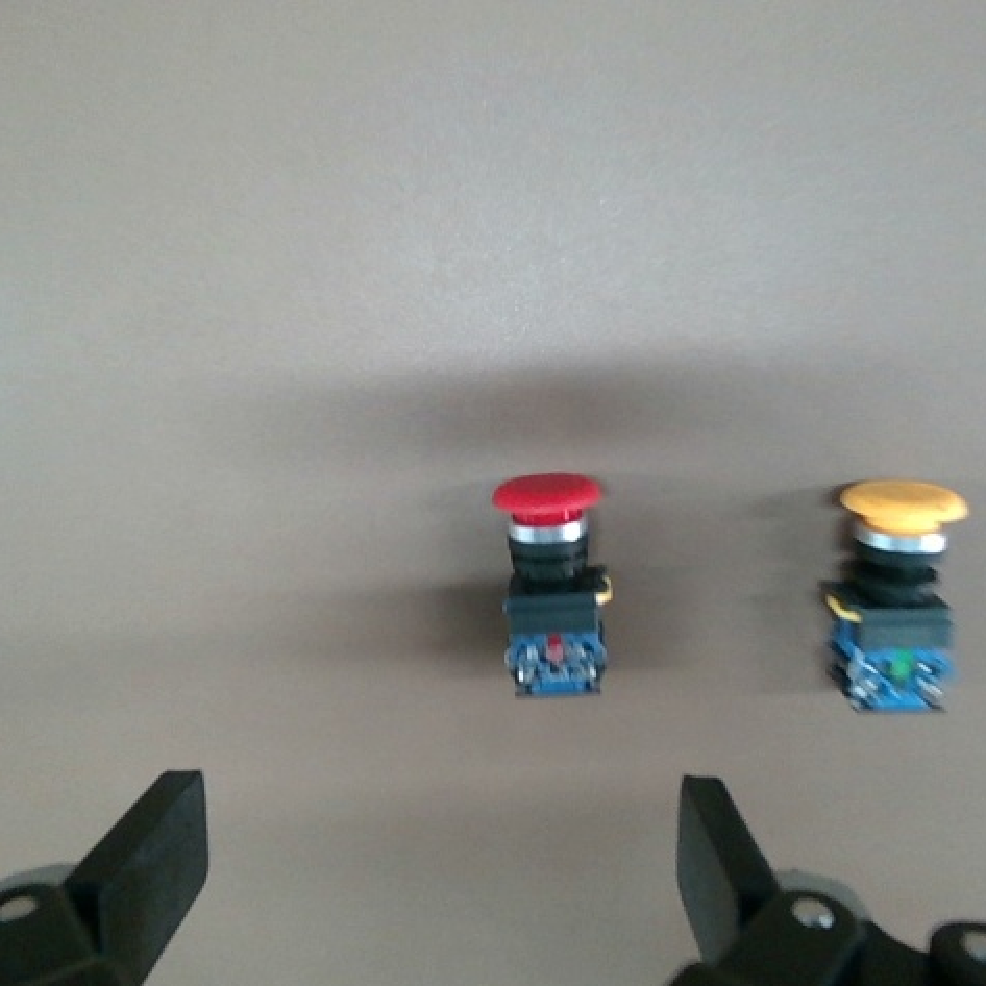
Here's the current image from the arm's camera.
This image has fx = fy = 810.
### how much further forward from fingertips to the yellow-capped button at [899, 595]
0.120 meters

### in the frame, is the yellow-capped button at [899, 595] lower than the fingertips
no

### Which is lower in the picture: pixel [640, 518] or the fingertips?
the fingertips

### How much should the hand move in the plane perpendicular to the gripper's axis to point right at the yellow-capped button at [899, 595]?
0.151 meters right and 0.014 meters up

